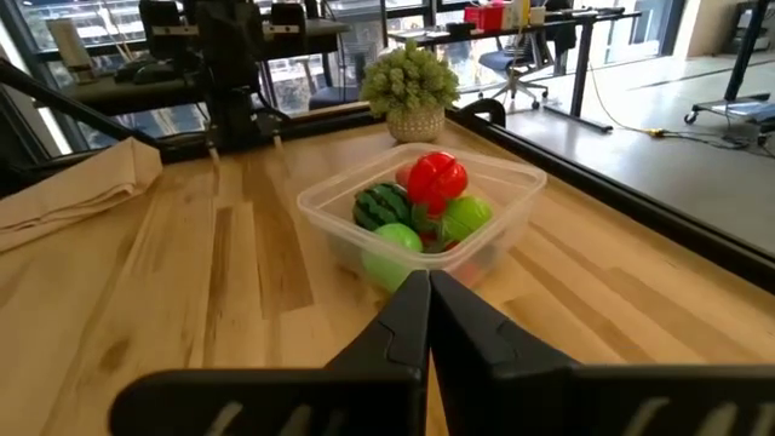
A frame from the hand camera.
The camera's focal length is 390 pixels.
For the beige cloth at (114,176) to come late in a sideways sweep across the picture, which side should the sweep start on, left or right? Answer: right
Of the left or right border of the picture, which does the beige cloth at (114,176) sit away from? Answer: right
